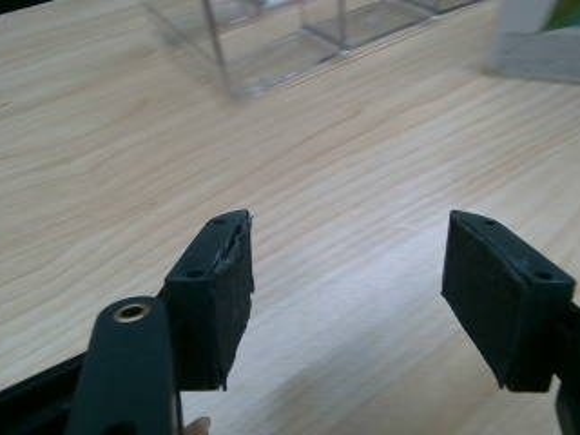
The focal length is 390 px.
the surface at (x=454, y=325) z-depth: 12.9 cm
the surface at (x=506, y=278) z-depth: 7.0 cm
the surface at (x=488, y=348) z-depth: 7.6 cm
